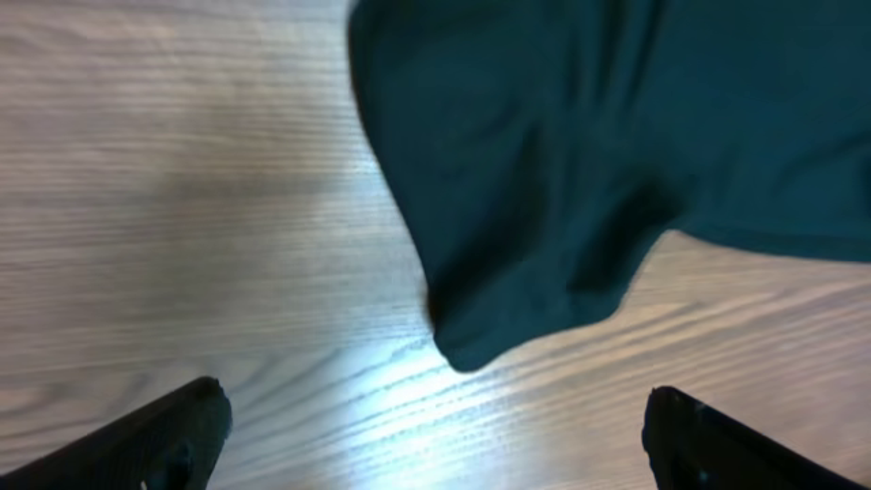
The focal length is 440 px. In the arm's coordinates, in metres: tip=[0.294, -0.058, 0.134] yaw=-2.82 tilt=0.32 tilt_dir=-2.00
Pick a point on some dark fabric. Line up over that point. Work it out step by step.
Dark fabric: pixel (585, 124)
Going straight down, the gripper lands at: (374, 253)
Gap right in the picture ≈ 0.115 m
Gap up in the picture ≈ 0.066 m
Picture right, in the arm's axes = (cos(yaw), sin(yaw)) = (cos(-2.82), sin(-2.82)) = (-0.949, -0.316)
Picture up, in the arm's axes = (-sin(yaw), cos(yaw)) = (0.316, -0.949)
Move = gap right × picture right + gap up × picture up = 0.115 × (-0.949, -0.316) + 0.066 × (0.316, -0.949) = (-0.088, -0.099) m
New position = tip + move = (0.294, -0.058) + (-0.088, -0.099) = (0.206, -0.157) m
Length of the move = √((-0.088)² + (-0.099)²) = 0.132 m
Lined up before moving (within 0.02 m)? 0.132 ≥ 0.02, so no
